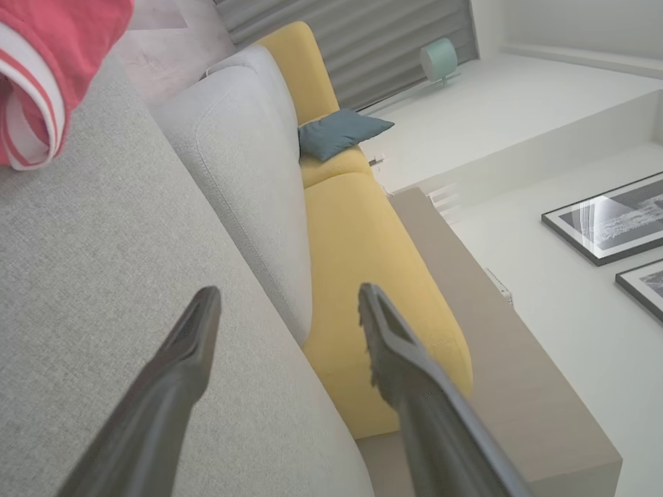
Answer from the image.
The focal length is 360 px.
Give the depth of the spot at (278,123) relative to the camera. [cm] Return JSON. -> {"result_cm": 141.2}
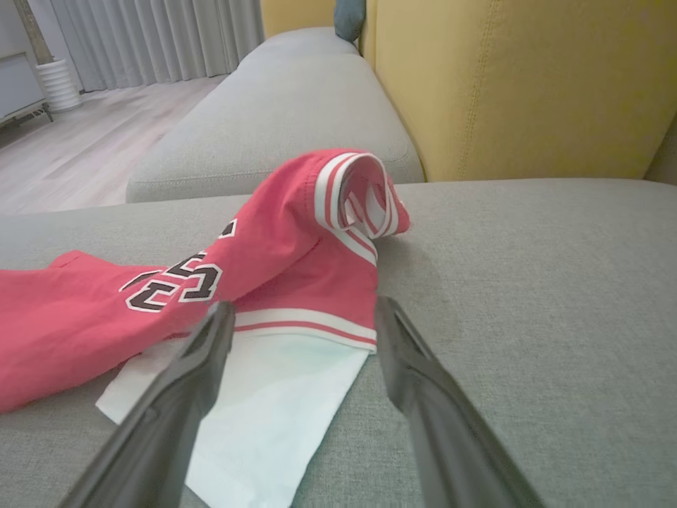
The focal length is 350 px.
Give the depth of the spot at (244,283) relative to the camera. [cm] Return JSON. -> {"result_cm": 20.4}
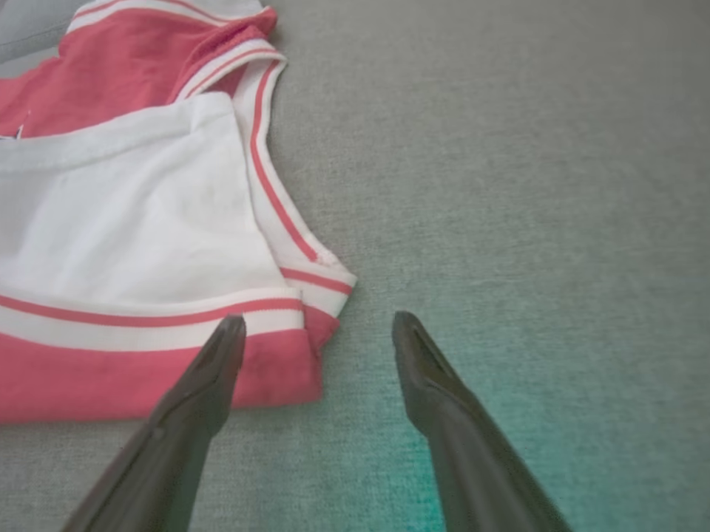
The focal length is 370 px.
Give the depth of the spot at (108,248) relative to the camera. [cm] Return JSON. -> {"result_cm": 13.3}
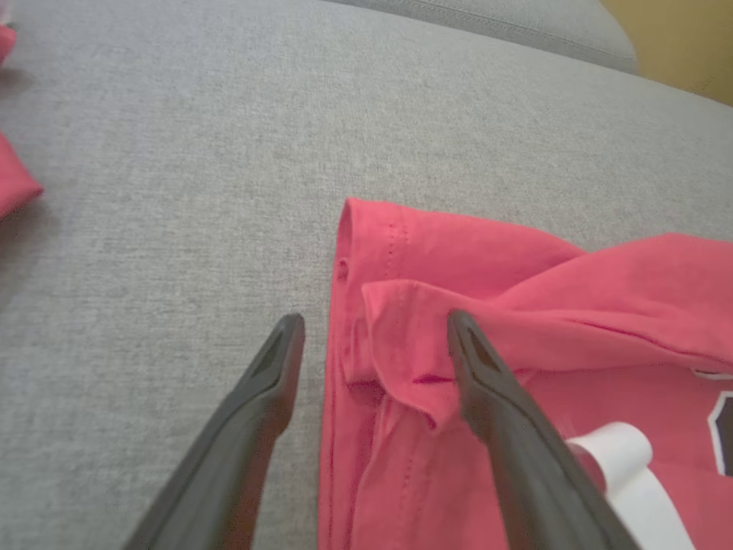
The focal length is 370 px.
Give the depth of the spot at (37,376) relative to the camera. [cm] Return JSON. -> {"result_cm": 9.6}
